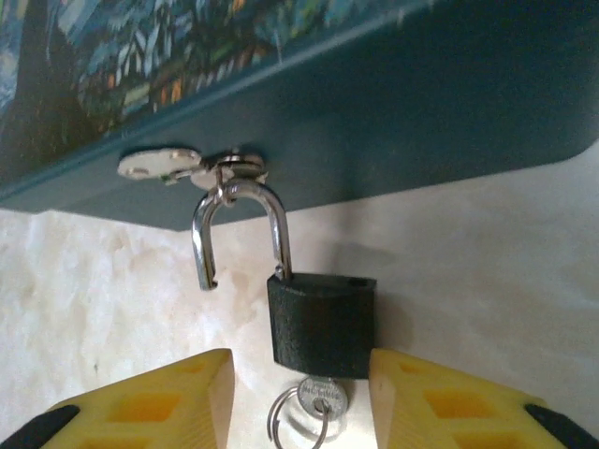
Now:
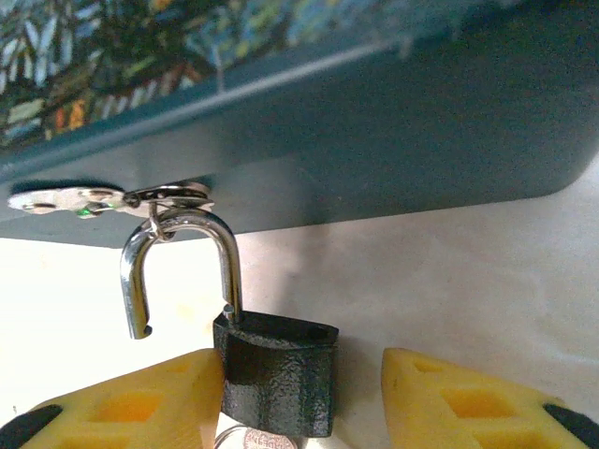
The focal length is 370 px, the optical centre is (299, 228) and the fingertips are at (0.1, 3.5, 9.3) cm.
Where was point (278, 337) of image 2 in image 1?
[323, 287]
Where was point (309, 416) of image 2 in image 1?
[352, 358]
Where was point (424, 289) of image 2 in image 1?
[456, 249]
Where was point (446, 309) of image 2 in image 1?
[476, 265]
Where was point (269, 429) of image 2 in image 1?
[318, 372]
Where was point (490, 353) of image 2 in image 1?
[517, 303]
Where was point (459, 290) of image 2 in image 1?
[488, 248]
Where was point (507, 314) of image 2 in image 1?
[533, 267]
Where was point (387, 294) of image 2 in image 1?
[423, 254]
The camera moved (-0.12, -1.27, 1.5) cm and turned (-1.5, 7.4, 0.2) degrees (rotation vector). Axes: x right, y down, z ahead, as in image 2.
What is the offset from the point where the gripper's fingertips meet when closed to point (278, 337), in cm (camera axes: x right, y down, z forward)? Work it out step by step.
In image 1: (323, 287)
Lens distortion: small
Without the rotation = (323, 287) rotated by (1.5, -7.4, -0.2) degrees = (275, 277)
Parallax in y = 277 - 337 = -60 px
Pixels from centre = 277 - 228 = 49 px
Depth = (focal length * move down - pixels from centre * move ahead) / parallax = (370 * (-1.27) - 49 * 1.5) / (-60) = (-469.9 - 73.5) / (-60) = -543.4 / (-60) = 9.1 cm
Right of the camera = (x - centre x) * depth / focal length = (278 - 299) * 9.1 / 370 = -0.5 cm
Down from the camera = (y - centre y) * depth / focal length = (337 - 228) * 9.1 / 370 = 2.7 cm
From the fingertips = (right, down, depth) - fingertips = (-0.5, 2.7, 9.1) - (0.1, 3.5, 9.3) = (-0.6, -0.8, -0.2) cm
Between the fingers? yes
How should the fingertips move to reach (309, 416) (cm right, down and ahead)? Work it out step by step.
In image 1: (352, 358)
Lens distortion: small
Without the rotation = (352, 358) rotated by (1.5, -7.4, -0.2) degrees = (304, 346)
Parallax in y = 346 - 416 = -70 px
Pixels from centre = 346 - 228 = 118 px
Depth = (focal length * move down - pixels from centre * move ahead) / parallax = (370 * (-1.27) - 118 * 1.5) / (-70) = (-469.9 - 177) / (-70) = -646.9 / (-70) = 9.2 cm
Right of the camera = (x - centre x) * depth / focal length = (309 - 299) * 9.2 / 370 = 0.2 cm
Down from the camera = (y - centre y) * depth / focal length = (416 - 228) * 9.2 / 370 = 4.7 cm
From the fingertips = (right, down, depth) - fingertips = (0.2, 4.7, 9.2) - (0.1, 3.5, 9.3) = (0.1, 1.2, -0.1) cm
Between the fingers? maybe
